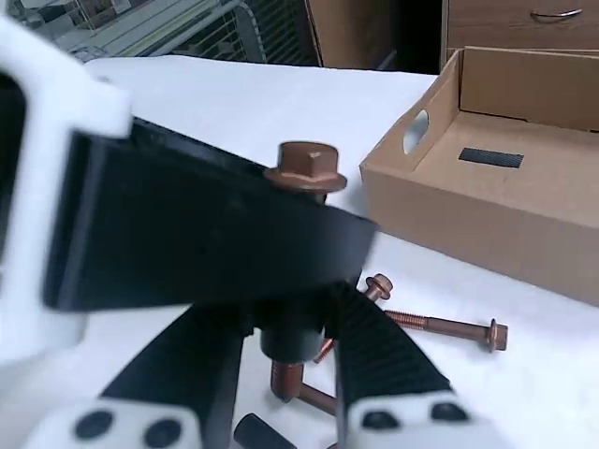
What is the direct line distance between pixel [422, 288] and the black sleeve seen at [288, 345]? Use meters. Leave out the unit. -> 0.186
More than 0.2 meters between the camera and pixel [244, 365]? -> yes
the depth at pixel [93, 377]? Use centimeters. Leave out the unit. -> 29.7
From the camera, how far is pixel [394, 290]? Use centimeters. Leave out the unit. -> 29.9
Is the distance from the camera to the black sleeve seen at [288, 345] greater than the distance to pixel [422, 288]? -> no
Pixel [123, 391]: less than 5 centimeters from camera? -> no
